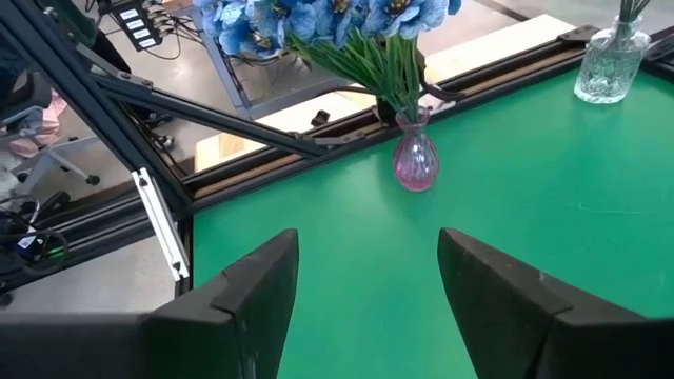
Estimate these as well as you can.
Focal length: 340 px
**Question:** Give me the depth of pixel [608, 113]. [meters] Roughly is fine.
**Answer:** 0.47 m.

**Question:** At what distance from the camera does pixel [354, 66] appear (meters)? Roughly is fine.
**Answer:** 0.33 m.

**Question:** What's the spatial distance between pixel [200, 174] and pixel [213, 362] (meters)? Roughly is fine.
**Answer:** 0.54 m.

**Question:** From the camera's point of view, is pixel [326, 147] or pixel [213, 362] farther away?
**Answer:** Pixel [326, 147].

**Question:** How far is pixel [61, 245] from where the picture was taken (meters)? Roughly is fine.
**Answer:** 0.51 m.

